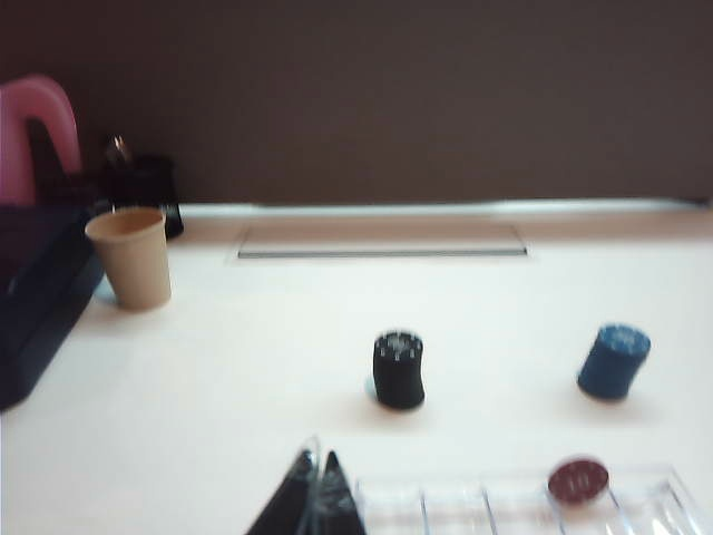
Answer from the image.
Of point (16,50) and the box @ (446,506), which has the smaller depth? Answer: The box @ (446,506)
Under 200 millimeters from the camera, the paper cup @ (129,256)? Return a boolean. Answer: False
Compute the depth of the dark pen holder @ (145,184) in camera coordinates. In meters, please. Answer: 0.647 meters
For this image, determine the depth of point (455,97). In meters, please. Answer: 0.664 meters
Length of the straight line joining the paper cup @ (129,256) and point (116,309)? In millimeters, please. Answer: 81 millimeters
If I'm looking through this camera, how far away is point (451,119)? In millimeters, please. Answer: 680 millimeters
